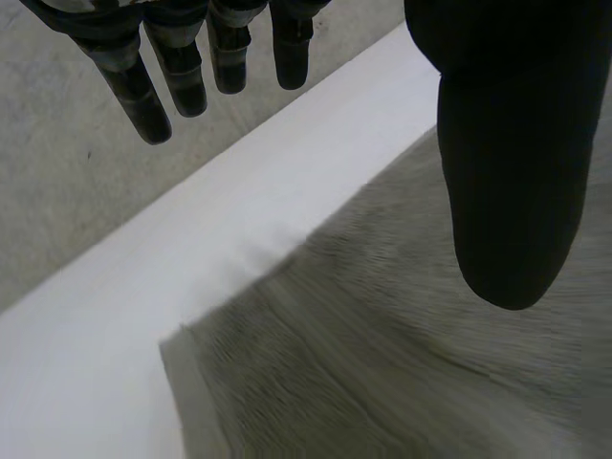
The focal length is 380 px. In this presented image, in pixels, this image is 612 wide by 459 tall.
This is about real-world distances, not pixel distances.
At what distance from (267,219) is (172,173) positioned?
0.25 meters

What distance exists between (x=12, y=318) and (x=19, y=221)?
0.12 meters

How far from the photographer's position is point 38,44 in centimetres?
44.2

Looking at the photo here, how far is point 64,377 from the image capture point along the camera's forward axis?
309 mm

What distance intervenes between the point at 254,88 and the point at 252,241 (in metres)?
0.33

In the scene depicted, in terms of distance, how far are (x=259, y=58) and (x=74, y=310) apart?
0.44m

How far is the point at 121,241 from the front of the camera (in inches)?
19.54

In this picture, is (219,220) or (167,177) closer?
(219,220)

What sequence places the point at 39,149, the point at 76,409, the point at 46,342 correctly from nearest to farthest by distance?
the point at 76,409 < the point at 46,342 < the point at 39,149

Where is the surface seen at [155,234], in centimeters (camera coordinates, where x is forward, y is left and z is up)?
(47.1, 19.1, -0.3)

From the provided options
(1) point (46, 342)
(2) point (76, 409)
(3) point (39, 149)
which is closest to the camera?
(2) point (76, 409)

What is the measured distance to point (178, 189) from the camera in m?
0.55

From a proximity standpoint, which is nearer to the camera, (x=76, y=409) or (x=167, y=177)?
(x=76, y=409)

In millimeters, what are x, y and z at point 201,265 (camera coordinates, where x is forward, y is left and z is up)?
(373, 105, -32)

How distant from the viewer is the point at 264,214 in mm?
396

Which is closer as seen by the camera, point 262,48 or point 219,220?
point 219,220

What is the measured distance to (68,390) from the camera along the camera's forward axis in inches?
11.70

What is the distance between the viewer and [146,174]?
1.780ft

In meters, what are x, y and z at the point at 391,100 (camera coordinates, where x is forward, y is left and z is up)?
(0.476, -0.108, 0.168)

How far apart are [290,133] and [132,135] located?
8.65 inches

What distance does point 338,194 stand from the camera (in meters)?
0.37

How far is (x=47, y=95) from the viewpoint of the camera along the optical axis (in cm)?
45.8
